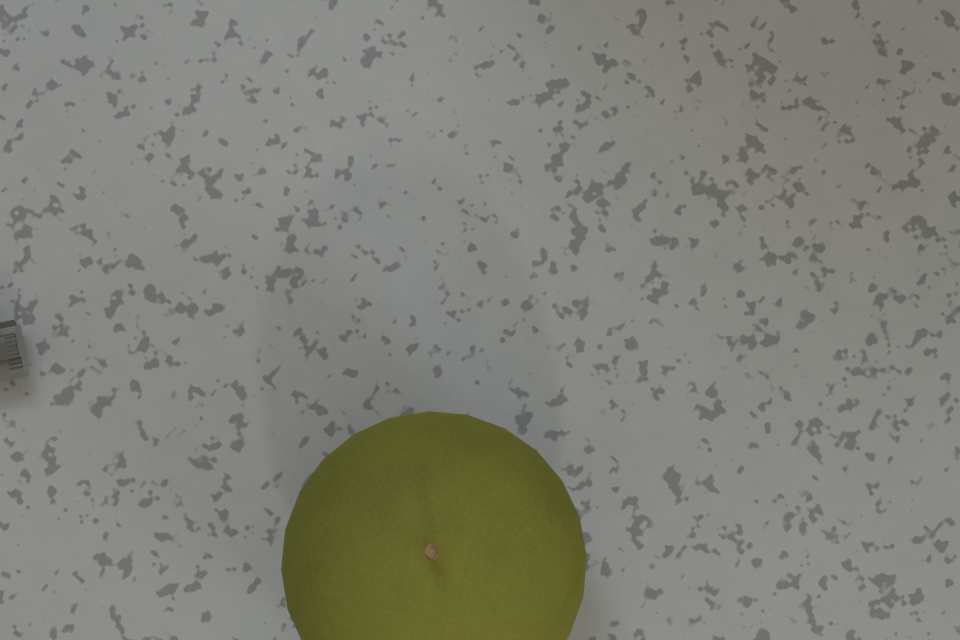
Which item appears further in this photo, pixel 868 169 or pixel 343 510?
pixel 868 169

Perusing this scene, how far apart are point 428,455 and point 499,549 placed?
2.3cm

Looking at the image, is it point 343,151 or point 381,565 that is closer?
point 381,565

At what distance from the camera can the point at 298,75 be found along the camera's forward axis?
50.0cm

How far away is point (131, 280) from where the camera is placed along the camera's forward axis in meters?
0.49

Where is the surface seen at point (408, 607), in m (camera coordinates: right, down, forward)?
(-0.014, 0.055, 0.423)

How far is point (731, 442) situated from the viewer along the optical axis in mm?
486

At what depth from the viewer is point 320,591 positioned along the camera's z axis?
43.1cm

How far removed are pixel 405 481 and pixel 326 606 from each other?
0.095ft

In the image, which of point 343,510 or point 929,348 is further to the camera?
point 929,348

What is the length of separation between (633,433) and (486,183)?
2.56 inches

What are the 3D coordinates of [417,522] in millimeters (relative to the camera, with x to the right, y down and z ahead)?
(-12, 39, 425)

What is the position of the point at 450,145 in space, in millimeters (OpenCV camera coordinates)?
(-7, -39, 497)

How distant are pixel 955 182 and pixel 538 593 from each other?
144 mm

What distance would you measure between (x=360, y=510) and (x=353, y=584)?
14 mm

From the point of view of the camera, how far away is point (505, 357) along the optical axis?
0.49m

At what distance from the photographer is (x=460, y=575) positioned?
0.42 m

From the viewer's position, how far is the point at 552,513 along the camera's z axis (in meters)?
0.44

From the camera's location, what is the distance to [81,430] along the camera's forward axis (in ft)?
1.59

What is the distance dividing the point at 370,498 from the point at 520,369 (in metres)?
0.07

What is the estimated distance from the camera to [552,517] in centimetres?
43.6
